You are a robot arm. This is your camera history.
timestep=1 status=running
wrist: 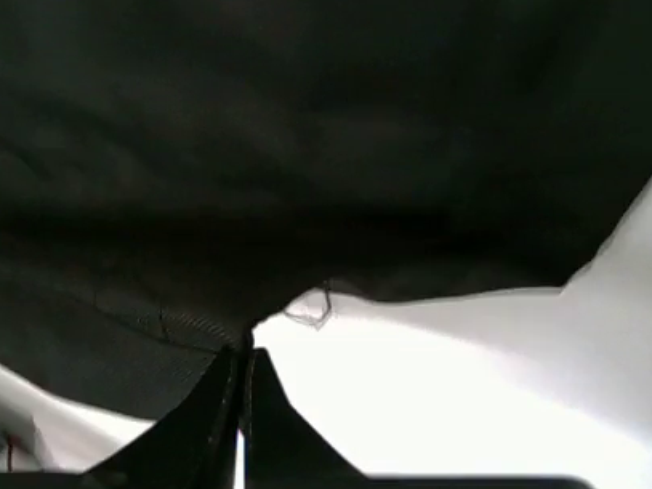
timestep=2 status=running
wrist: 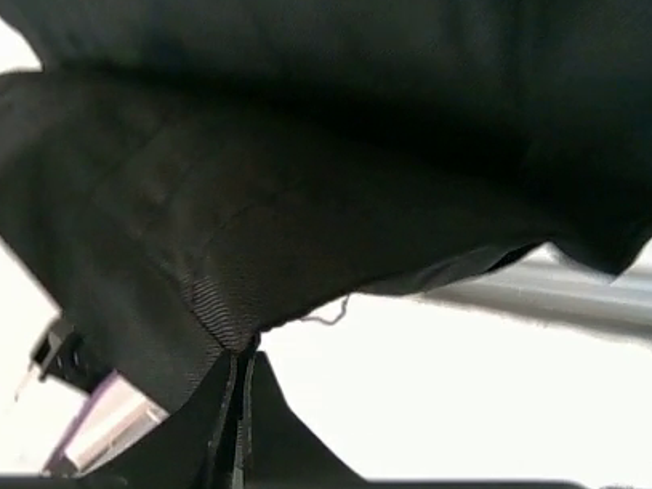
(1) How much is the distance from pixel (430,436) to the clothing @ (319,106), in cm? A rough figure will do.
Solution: 28 cm
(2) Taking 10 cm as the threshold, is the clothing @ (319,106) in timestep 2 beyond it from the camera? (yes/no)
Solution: Yes
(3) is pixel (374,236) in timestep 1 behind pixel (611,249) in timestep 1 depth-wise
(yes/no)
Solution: Yes
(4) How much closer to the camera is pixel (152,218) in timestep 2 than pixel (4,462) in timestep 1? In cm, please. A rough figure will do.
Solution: 45 cm
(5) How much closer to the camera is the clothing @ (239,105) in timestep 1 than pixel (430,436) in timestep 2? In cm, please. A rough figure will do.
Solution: 21 cm
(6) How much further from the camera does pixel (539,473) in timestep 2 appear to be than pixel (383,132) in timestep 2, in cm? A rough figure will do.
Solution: 12 cm
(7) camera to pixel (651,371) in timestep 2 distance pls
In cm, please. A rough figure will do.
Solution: 24 cm
